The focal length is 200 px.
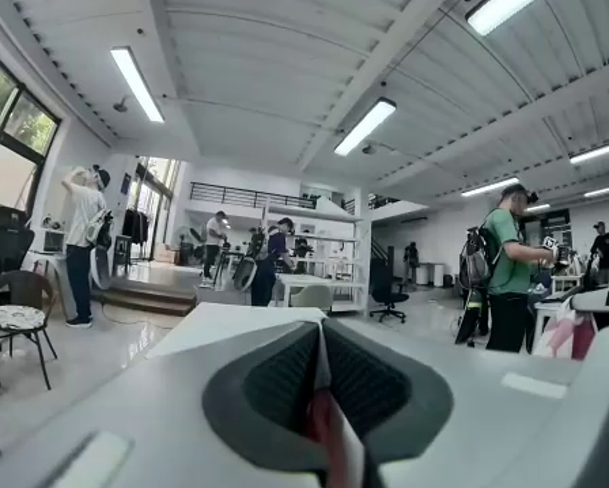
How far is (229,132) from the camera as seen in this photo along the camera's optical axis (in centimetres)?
298.6

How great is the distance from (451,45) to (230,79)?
7.545 feet

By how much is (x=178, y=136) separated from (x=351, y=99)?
285.8cm

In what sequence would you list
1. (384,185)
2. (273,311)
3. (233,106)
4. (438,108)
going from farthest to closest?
(384,185) → (233,106) → (438,108) → (273,311)

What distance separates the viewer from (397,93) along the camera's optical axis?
180.3 centimetres

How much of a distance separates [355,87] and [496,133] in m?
2.156

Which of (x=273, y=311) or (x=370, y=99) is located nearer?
(x=273, y=311)

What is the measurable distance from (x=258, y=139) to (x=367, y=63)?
2.208 metres

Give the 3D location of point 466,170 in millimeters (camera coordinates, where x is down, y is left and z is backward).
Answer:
(-1419, -3272, -3262)

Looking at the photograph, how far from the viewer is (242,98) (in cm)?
217.6

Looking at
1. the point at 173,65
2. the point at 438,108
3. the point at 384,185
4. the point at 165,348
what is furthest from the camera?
the point at 384,185

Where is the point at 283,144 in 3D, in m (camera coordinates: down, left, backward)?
(-1.709, 0.384, -3.298)

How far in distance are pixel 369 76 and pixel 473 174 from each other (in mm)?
3482

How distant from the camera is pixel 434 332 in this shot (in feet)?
9.158

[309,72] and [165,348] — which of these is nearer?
[165,348]

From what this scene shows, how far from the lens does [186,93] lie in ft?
6.662

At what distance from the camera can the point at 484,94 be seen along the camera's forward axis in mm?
1447

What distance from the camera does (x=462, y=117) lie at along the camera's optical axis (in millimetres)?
1920

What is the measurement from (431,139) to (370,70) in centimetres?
175.6

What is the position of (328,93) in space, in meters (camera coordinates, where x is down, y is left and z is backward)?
(-1.734, -0.255, -1.985)

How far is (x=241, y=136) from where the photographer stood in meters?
3.107

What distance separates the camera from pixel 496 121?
5.745 ft

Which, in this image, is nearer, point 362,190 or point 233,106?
point 233,106
